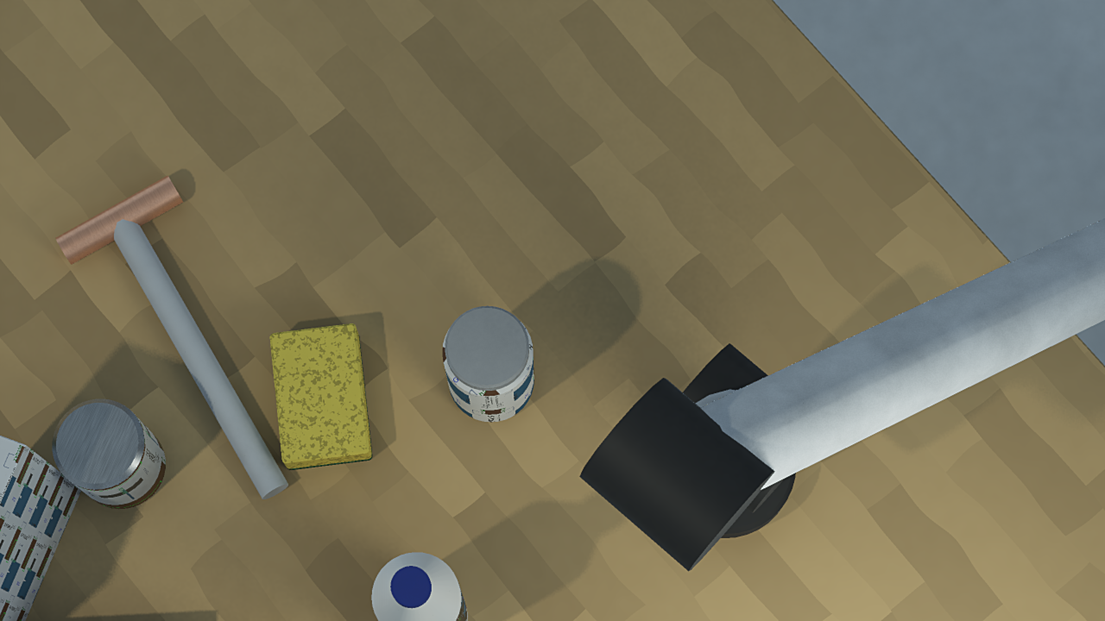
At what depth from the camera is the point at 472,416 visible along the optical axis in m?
1.88

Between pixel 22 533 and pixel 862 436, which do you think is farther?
pixel 22 533

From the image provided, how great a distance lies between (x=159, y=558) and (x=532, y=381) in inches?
13.66

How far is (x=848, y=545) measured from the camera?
6.141 feet

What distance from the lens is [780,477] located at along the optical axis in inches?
59.60

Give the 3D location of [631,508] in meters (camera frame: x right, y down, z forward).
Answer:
(0.052, 0.131, 1.473)

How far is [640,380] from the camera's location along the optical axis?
6.253 feet

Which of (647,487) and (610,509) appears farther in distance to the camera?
(610,509)

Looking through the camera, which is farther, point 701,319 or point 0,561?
point 701,319

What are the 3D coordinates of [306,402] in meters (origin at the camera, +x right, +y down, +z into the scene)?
(-0.206, 0.077, 1.864)

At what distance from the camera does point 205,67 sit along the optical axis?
1.97 meters

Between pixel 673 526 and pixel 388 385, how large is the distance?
1.649 ft

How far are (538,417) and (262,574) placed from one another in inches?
10.55

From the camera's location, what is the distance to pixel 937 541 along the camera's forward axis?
1873 millimetres

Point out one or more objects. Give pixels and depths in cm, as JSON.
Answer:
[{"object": "jar", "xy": [489, 363], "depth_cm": 177.2}, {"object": "sponge", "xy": [320, 397], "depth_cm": 186.5}]

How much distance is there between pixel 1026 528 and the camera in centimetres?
187.5

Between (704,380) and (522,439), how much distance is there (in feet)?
0.89

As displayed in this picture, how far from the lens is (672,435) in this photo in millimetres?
1460
